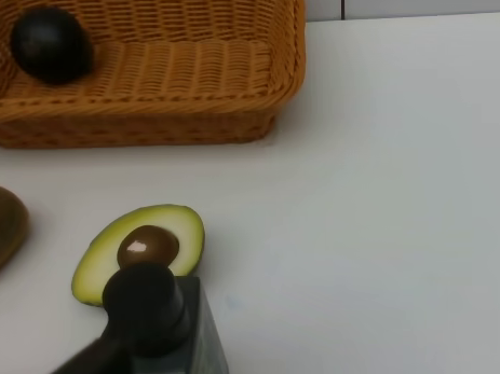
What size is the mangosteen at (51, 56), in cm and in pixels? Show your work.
True size ~ 6.8 cm
Endpoints: (51, 7), (51, 84)
Size in the image = 84 - 7 = 77 px
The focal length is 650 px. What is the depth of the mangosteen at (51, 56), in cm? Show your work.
Depth = focal length * true size / size in the image = 650 * 6.8 / 77 = 57.4 cm
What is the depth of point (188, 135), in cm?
53.3
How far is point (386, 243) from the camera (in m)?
0.477
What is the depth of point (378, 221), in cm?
49.1
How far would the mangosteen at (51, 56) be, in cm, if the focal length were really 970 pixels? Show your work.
Depth = focal length * true size / size in the image = 970 * 6.8 / 77 = 85.7 cm
